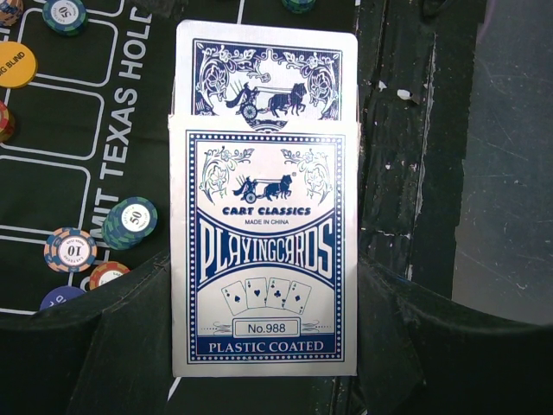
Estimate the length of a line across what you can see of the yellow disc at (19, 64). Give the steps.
Real span ≈ 4.5 cm
Edge pixels: (19, 42), (19, 86)
Apparent span = 86 - 42 = 44 px
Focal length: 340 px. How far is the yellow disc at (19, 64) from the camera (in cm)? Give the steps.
Depth = focal length × real span / apparent span = 340 × 4.5 / 44 = 34.8 cm
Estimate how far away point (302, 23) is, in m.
0.39
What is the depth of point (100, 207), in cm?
34.1
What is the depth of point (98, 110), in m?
0.35
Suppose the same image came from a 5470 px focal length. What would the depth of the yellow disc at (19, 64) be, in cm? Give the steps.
Depth = focal length × real span / apparent span = 5470 × 4.5 / 44 = 559.4 cm
